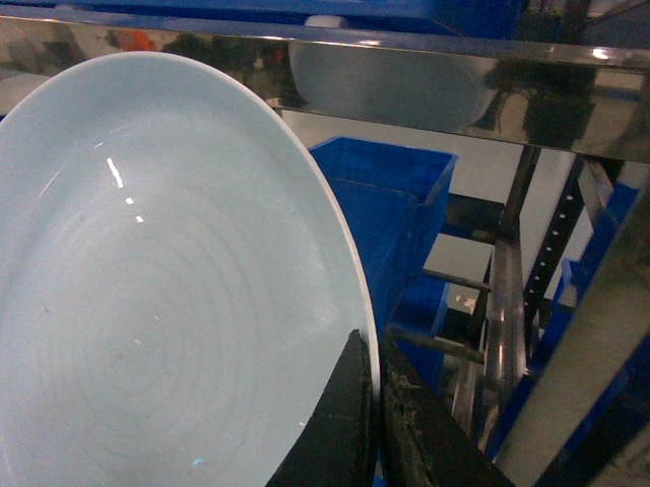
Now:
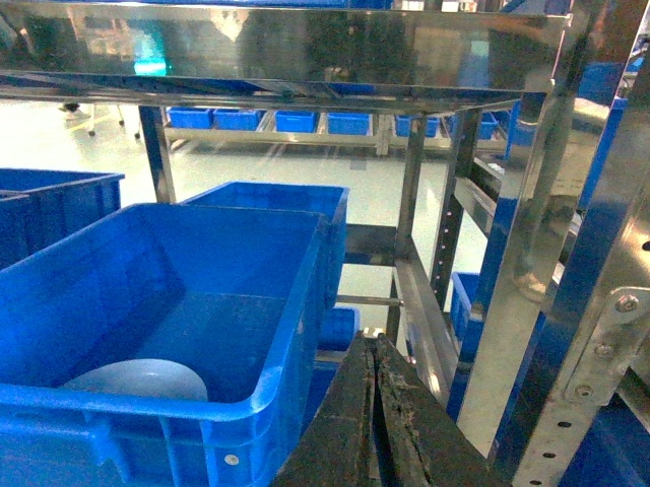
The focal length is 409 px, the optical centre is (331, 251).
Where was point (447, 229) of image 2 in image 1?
[564, 215]
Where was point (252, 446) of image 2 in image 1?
hidden
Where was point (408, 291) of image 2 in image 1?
[501, 278]
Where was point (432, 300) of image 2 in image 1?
[519, 294]
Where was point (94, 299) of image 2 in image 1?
hidden
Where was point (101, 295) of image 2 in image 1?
hidden
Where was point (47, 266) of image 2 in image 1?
hidden
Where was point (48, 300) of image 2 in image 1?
hidden
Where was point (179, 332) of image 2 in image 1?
hidden
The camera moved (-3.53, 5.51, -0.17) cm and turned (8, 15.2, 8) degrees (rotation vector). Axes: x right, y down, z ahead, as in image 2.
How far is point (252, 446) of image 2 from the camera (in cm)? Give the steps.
Match in image 1: hidden, so can't triangulate
Estimated depth ≈ 27.6 cm
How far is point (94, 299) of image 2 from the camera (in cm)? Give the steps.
Match in image 1: hidden, so can't triangulate
Estimated depth ≈ 57.1 cm
